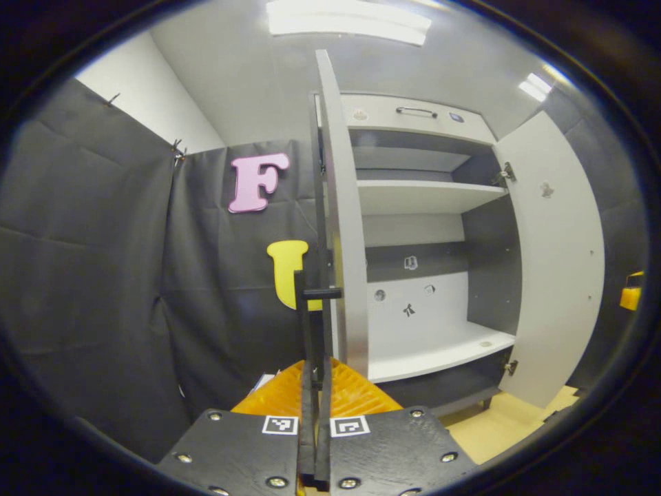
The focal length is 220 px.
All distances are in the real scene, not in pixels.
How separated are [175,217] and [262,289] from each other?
10.2cm

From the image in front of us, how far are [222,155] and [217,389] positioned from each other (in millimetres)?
247

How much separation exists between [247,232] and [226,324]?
3.35 inches

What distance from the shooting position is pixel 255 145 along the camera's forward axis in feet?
0.543

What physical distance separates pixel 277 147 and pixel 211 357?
215mm

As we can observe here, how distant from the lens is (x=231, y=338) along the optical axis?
0.500 feet

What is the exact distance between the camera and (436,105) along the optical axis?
3.04 inches

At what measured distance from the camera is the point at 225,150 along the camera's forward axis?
0.160 metres

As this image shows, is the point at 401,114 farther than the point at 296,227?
No

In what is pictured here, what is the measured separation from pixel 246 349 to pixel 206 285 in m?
0.069

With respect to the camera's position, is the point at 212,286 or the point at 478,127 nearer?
the point at 478,127

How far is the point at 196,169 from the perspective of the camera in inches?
6.03

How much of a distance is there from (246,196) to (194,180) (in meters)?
0.052

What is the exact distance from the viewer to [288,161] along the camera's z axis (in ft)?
0.554

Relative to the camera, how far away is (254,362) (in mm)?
156

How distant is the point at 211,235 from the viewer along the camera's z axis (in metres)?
0.154

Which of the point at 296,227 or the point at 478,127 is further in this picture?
the point at 296,227

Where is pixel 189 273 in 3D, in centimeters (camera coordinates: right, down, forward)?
(-11.2, 2.2, 14.8)

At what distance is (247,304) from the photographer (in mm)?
157

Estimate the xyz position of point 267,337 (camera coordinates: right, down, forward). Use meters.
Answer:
(-0.050, 0.082, 0.159)

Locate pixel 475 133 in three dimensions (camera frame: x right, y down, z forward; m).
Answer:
(0.072, -0.063, 0.076)
